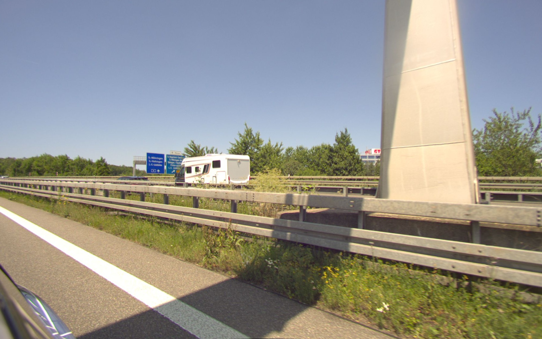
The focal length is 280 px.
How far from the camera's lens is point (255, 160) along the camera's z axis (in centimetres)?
1781

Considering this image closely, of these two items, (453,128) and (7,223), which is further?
(7,223)

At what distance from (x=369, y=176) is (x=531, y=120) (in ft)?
35.4

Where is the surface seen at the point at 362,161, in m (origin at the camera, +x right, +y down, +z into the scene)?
(9.66, -0.69, 28.28)

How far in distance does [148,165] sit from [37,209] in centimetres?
5586

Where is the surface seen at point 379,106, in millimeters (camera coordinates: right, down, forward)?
(1808, -972, 4523)

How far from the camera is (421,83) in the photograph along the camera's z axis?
13.6 feet

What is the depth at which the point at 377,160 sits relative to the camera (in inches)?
179

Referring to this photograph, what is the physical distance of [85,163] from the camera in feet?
240

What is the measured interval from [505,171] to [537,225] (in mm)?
21425

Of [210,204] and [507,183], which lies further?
[507,183]

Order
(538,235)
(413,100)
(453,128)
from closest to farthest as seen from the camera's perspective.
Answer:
(538,235)
(453,128)
(413,100)

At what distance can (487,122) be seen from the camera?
21125mm

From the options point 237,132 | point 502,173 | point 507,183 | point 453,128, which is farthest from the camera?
point 237,132

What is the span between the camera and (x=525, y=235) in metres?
2.97

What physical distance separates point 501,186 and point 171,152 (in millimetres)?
64667

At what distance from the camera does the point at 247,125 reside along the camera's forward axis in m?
37.2

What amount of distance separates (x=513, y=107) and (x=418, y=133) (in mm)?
22128

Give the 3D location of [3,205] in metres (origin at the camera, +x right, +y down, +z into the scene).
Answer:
(-13.35, 1.82, 14.29)

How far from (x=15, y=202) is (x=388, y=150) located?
64.3ft

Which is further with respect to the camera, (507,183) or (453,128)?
(507,183)

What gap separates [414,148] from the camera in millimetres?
4170

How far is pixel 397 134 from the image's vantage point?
435cm
